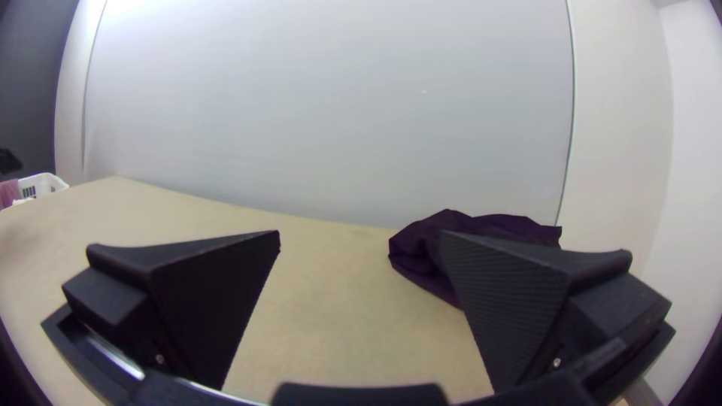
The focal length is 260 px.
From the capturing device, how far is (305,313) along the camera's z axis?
0.868 feet

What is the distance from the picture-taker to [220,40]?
560 millimetres

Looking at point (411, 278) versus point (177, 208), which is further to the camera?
point (177, 208)

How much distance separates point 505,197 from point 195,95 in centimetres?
88.7

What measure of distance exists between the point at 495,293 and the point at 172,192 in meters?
0.76

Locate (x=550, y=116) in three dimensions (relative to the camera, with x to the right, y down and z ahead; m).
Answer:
(0.527, -0.155, 0.570)

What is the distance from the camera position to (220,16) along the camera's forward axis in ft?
1.80

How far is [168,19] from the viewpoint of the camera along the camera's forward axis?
543 millimetres

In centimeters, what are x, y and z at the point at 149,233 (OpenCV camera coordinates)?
(-39.2, 11.3, 34.7)

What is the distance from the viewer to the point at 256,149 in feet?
1.98

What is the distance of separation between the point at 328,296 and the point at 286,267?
0.09 m

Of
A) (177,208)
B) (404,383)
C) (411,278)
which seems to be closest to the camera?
(404,383)

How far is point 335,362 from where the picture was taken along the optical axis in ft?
0.64

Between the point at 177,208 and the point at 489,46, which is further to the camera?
the point at 489,46

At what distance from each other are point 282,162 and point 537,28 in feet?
2.63

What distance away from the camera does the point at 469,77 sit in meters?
0.56

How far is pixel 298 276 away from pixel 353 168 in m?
0.32

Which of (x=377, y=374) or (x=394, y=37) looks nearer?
(x=377, y=374)

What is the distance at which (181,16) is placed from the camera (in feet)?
1.78

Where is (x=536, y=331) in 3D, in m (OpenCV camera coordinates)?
(0.044, 0.040, 0.044)

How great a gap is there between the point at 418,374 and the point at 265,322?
16.9cm

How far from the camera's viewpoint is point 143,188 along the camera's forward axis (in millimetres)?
562

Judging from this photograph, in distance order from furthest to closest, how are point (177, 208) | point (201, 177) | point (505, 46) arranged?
point (201, 177), point (505, 46), point (177, 208)
